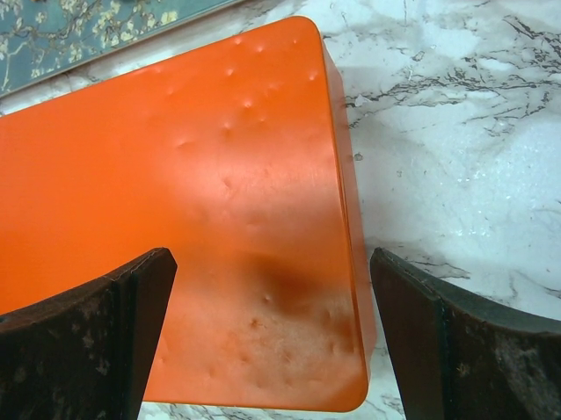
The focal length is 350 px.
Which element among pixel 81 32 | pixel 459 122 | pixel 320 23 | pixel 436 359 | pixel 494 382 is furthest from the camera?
pixel 81 32

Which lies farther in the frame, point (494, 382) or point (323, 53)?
point (323, 53)

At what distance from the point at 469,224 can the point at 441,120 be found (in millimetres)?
66

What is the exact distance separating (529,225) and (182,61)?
22.1 cm

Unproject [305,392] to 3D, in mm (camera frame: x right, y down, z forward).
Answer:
(12, 90, 169)

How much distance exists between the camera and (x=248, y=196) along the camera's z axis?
0.589ft

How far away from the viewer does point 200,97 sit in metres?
0.189

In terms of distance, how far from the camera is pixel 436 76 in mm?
213

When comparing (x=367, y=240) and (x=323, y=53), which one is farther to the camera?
(x=367, y=240)

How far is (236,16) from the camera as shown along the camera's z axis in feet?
0.849

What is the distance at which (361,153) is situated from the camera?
230mm

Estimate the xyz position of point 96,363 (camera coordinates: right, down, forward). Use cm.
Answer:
(-4.8, 4.0, 8.9)

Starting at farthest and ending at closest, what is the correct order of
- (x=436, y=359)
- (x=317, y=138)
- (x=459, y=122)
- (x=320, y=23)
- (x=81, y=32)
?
(x=81, y=32)
(x=320, y=23)
(x=459, y=122)
(x=317, y=138)
(x=436, y=359)

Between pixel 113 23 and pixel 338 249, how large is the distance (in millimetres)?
278

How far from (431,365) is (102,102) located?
22.2cm

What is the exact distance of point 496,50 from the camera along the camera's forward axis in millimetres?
201

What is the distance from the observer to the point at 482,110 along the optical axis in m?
0.204

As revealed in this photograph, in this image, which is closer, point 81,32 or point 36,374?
point 36,374

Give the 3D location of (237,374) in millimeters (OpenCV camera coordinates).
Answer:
(-23, 88, 182)

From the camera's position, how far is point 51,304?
0.287ft

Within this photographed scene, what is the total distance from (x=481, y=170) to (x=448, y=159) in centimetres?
2.0

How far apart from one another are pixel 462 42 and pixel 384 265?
6.37 inches

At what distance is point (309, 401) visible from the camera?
0.551ft
